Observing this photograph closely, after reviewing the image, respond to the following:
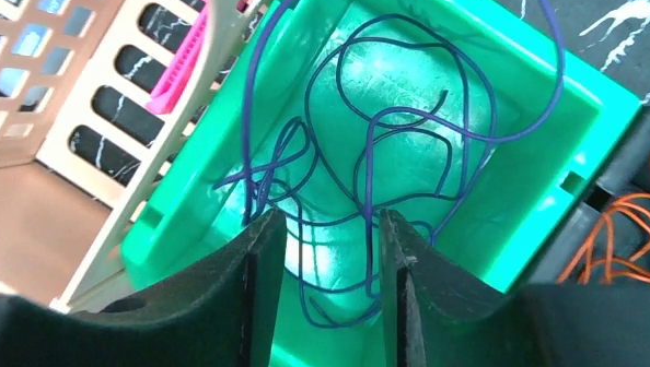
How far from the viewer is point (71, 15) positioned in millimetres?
208

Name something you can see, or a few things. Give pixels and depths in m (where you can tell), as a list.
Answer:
- green bin [513,246]: 0.158 m
- orange cables [634,236]
- dark blue cables [371,157]
- peach organiser [21,116]: 0.220 m

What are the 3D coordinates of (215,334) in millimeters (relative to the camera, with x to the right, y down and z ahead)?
(-17, 24, 76)

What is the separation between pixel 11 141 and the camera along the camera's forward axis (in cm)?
22.4

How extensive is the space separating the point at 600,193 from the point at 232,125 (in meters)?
0.12

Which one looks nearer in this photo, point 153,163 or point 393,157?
point 153,163

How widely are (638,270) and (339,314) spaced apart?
14.7cm

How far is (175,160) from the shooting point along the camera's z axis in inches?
6.44

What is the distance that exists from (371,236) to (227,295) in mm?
158

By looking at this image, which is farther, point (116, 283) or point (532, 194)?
point (116, 283)

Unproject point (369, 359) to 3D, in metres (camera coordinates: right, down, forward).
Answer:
(0.021, 0.082, 0.222)

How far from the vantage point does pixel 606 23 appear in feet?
0.71

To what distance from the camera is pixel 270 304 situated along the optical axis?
13.0 centimetres

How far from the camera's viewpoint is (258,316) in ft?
0.36

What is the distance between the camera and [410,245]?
10.7 cm

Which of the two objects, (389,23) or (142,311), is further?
(389,23)

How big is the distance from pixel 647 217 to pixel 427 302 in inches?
8.11

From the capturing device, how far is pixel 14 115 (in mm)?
215
